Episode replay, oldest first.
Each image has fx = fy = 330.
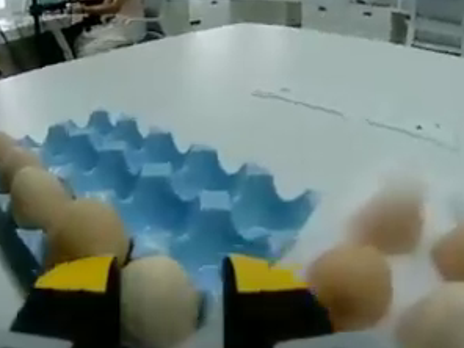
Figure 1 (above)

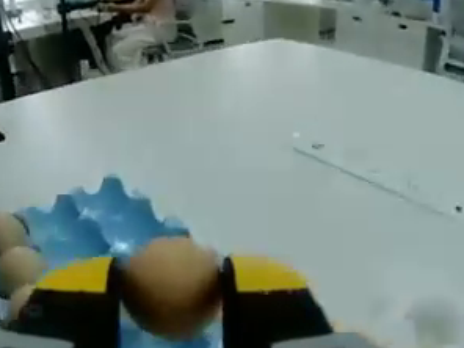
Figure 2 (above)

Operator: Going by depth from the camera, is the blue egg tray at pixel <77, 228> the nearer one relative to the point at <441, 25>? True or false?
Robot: True.
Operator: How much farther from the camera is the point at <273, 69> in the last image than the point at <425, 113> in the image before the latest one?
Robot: 334 millimeters.
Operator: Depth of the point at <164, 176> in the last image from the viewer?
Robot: About 354 millimeters.
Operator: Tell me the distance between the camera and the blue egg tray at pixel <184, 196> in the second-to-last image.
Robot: About 205 millimeters.
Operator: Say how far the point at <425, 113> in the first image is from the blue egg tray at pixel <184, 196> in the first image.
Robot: About 356 millimeters.
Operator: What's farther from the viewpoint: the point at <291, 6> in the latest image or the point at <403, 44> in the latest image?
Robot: The point at <291, 6> in the latest image.
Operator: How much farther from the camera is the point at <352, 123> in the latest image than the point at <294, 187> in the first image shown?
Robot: 223 millimeters.
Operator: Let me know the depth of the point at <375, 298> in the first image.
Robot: About 120 millimeters.
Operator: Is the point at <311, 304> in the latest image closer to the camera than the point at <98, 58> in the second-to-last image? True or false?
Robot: True.
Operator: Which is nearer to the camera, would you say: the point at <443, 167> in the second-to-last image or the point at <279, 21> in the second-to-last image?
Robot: The point at <443, 167> in the second-to-last image.
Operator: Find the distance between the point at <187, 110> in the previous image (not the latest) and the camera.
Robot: About 395 millimeters.
